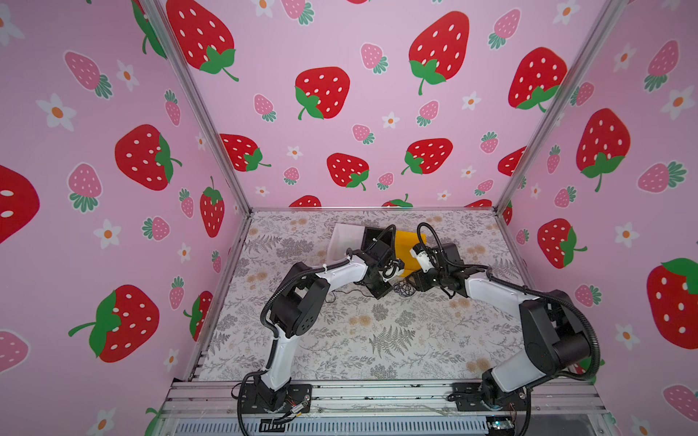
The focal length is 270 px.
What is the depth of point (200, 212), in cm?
91.8
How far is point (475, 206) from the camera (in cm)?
127.2
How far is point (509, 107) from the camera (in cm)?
91.7
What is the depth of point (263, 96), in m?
0.888
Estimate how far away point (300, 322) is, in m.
0.523
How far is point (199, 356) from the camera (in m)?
0.854
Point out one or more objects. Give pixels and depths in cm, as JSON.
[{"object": "black cable in bin", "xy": [374, 251], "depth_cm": 80.2}, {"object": "aluminium rail frame", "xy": [187, 407], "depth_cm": 73.9}]
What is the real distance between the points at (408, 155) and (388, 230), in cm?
39.0
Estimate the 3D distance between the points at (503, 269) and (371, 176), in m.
0.650
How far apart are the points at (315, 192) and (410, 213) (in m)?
0.443
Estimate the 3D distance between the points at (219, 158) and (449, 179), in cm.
93.9
